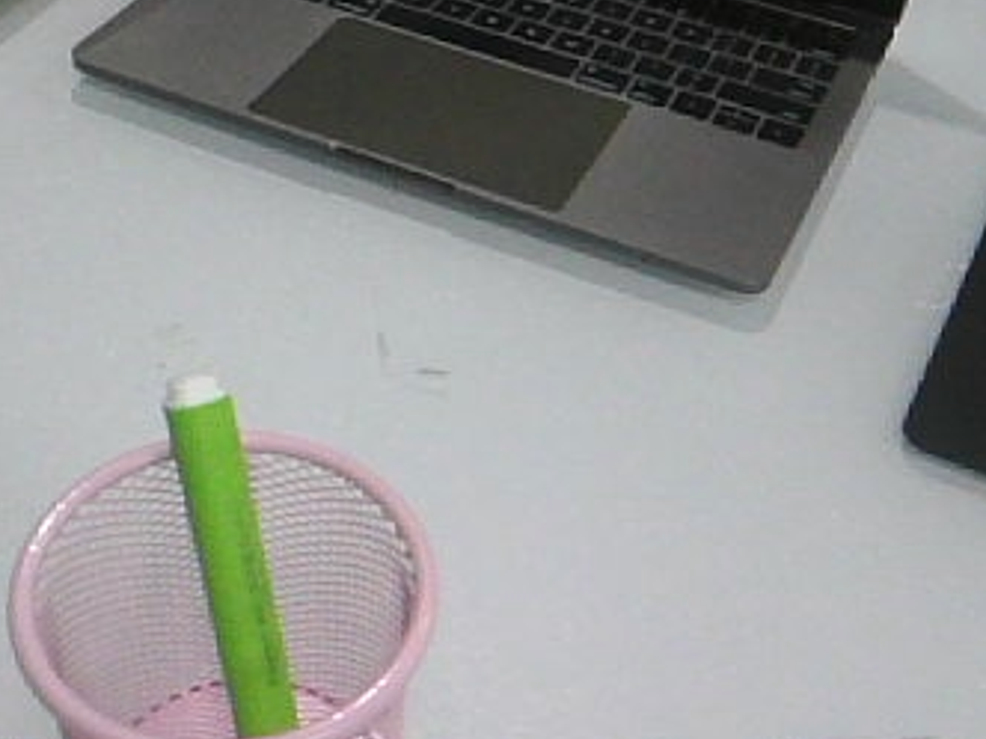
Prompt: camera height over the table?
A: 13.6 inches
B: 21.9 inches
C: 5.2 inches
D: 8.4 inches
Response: A

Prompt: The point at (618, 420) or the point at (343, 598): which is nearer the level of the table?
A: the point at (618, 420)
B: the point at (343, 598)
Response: A

